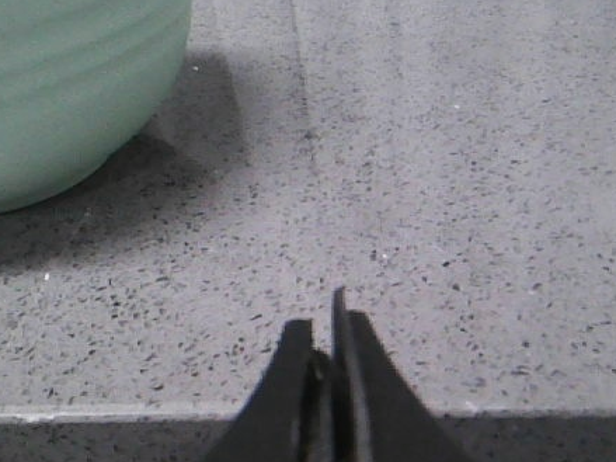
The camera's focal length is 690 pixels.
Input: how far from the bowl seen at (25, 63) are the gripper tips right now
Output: 141 millimetres.
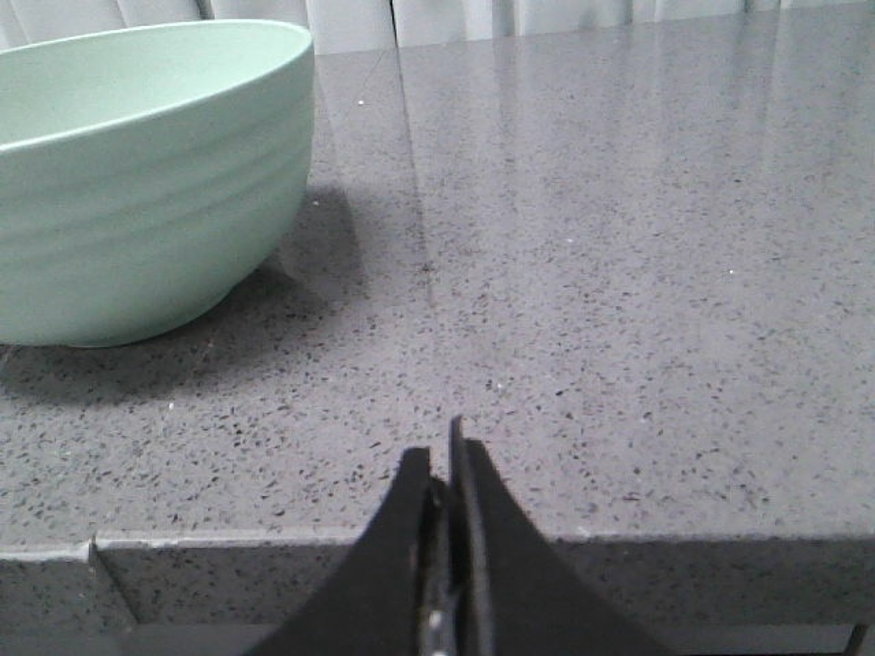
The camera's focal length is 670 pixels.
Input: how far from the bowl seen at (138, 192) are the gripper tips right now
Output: 141 millimetres.
